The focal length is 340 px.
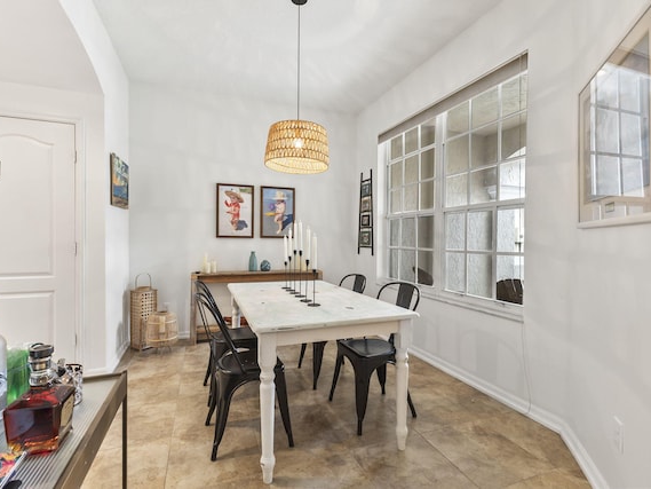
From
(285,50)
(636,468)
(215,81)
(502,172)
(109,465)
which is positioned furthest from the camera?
(215,81)

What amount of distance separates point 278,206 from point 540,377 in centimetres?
325

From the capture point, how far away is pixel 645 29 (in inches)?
52.2

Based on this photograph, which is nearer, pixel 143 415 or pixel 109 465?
pixel 109 465

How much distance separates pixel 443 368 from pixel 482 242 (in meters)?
1.20

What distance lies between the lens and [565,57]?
2.11 meters

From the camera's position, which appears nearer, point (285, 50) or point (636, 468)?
point (636, 468)

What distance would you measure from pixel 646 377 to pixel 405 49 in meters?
2.99

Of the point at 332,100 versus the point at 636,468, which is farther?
the point at 332,100

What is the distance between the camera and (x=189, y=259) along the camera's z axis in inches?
158

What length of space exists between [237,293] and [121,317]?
163 centimetres

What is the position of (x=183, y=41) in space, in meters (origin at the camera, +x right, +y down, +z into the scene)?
(-1.28, -1.82, 2.99)

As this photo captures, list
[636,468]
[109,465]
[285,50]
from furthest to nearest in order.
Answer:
[285,50] → [109,465] → [636,468]

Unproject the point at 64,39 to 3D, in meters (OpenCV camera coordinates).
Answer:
(-1.67, -1.31, 2.10)

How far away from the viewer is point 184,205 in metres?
3.99

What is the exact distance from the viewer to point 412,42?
120 inches

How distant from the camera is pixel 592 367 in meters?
1.81

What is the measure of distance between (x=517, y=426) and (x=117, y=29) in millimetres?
4266

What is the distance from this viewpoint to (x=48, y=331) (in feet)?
8.87

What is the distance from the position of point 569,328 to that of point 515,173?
1.16m

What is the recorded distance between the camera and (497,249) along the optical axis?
2703mm

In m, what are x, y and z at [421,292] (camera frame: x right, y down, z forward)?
(0.97, 0.49, 3.46)

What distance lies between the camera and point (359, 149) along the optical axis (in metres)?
4.70
